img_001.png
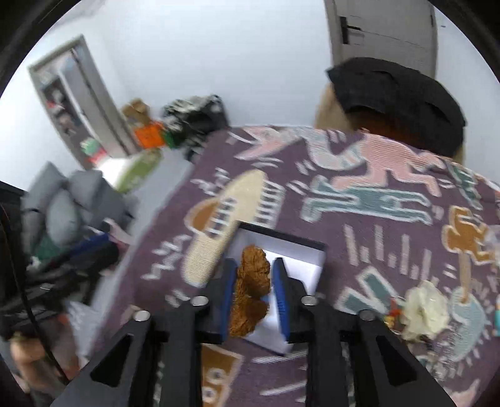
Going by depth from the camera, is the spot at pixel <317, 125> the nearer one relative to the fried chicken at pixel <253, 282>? no
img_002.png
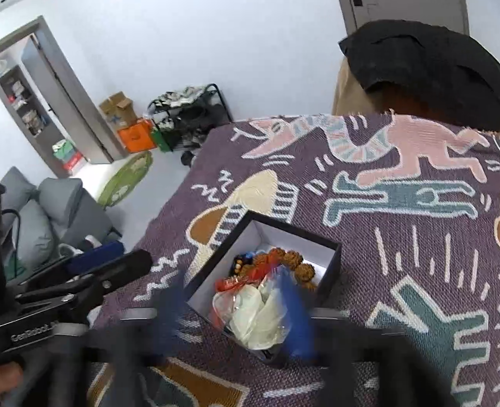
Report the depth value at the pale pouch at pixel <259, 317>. 16.7 cm
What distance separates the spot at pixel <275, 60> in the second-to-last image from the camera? 114.5 cm
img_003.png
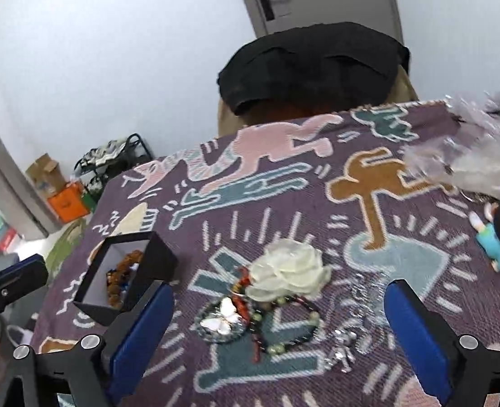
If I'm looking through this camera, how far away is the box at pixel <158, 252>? 34.1 cm
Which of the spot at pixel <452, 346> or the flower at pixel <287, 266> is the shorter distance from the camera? the spot at pixel <452, 346>
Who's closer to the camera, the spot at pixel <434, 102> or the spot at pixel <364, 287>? the spot at pixel <364, 287>
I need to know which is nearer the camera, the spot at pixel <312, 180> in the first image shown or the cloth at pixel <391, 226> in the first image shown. the cloth at pixel <391, 226> in the first image shown
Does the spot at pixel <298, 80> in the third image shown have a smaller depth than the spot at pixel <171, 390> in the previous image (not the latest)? no
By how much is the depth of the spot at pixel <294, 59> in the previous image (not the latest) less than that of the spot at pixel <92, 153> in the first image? 98.9 cm
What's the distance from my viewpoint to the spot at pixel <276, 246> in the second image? 24.6 cm
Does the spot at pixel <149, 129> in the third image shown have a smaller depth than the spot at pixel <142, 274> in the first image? no
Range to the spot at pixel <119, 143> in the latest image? 185.9 cm
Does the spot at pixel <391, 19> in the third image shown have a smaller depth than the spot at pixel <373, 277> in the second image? no
